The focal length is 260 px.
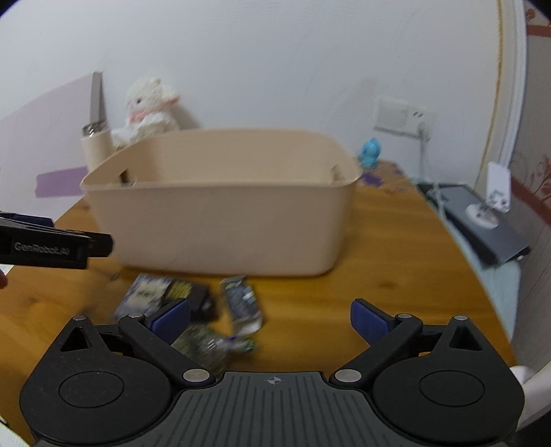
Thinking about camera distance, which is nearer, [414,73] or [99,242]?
[99,242]

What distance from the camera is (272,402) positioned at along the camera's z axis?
4.8 centimetres

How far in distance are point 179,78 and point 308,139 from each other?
0.448 metres

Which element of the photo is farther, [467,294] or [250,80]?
[250,80]

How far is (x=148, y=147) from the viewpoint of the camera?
0.347 m

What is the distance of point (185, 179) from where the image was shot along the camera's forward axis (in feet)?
1.302

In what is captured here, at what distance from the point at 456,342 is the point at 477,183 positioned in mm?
841

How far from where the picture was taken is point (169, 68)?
0.523 metres

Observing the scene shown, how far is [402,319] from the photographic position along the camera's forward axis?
8.8cm

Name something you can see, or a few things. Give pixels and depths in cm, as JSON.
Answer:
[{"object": "white stand", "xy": [482, 220], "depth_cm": 47.0}]

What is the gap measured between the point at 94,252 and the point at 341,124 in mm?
617

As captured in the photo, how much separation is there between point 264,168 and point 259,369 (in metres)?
0.293

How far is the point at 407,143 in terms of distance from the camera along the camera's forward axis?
60.2 centimetres

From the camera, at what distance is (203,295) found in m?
0.216

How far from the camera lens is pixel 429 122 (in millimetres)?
552

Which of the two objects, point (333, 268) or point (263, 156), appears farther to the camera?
point (263, 156)

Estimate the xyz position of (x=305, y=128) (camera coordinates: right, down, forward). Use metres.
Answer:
(0.077, -0.289, 0.613)

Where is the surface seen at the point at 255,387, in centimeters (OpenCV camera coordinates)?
(-0.5, 3.4, 5.3)
